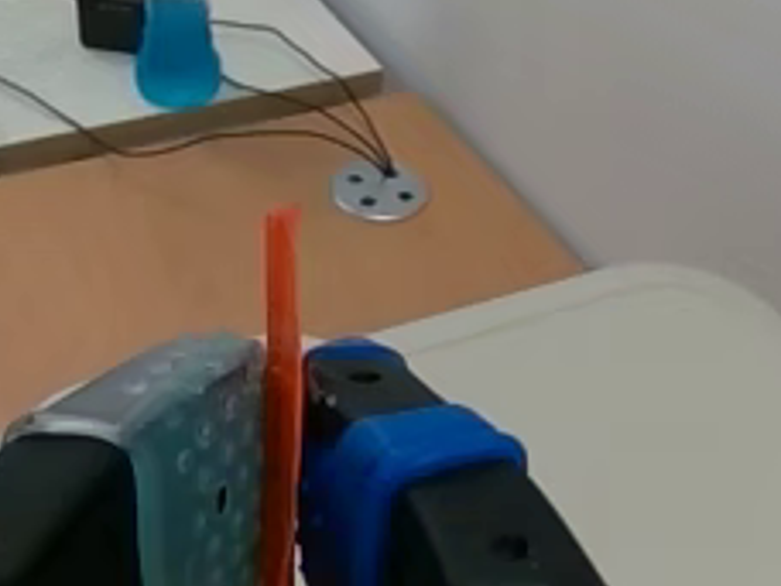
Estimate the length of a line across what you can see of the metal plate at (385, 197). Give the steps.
Real span ≈ 7.3 cm
Edge pixels: (333, 185), (427, 201)
Apparent span = √((427 - 333)² + (201 - 185)²) = 95 px
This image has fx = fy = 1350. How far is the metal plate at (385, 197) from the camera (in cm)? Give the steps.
Distance = focal length × real span / apparent span = 1350 × 7.3 / 95 = 103.7 cm
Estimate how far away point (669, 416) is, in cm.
57.6
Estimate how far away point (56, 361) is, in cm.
85.7
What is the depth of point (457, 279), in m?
0.957
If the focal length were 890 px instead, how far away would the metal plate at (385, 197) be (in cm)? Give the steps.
Distance = focal length × real span / apparent span = 890 × 7.3 / 95 = 68.4 cm
